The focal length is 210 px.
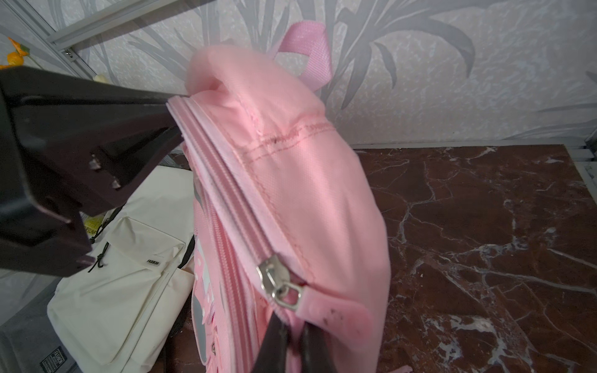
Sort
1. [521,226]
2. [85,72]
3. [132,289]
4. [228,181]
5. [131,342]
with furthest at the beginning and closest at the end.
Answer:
[85,72], [132,289], [131,342], [521,226], [228,181]

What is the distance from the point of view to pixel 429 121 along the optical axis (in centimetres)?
47.7

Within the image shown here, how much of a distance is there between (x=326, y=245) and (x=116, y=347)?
50.4 centimetres

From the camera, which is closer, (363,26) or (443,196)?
(363,26)

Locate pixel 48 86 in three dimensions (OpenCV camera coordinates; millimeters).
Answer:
(-114, -44, 98)

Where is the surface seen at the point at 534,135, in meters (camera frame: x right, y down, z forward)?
(0.504, -0.103, 0.435)

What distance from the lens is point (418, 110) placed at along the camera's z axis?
0.466 m

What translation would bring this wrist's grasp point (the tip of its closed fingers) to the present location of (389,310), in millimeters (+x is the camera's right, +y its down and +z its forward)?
(156, 132, 239)

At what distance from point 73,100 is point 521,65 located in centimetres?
58.3

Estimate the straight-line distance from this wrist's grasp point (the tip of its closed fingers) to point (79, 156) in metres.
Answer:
0.121

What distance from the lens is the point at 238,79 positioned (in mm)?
99

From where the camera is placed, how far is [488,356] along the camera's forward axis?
27.6 centimetres

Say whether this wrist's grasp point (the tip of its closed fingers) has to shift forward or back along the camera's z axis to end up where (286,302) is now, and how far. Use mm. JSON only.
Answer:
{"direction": "back", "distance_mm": 27}

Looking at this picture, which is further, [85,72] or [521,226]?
[85,72]

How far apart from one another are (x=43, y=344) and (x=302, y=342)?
2.288 feet

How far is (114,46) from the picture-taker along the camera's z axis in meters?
0.551

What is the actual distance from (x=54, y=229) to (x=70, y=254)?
20 millimetres

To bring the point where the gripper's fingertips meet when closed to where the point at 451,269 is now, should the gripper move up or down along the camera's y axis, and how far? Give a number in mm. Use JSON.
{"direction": "down", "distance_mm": 73}

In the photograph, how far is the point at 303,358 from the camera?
0.216ft

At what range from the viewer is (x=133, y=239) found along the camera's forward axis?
19.55 inches

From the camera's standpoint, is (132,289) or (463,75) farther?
(132,289)

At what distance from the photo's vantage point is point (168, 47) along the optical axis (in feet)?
1.675

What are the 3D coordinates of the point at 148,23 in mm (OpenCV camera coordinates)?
(-327, -350, 478)

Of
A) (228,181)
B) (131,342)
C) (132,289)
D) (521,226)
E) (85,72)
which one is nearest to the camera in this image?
(228,181)

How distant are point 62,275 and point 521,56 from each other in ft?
2.008

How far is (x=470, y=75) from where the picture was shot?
1.281 feet

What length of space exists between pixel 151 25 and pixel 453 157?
72.7cm
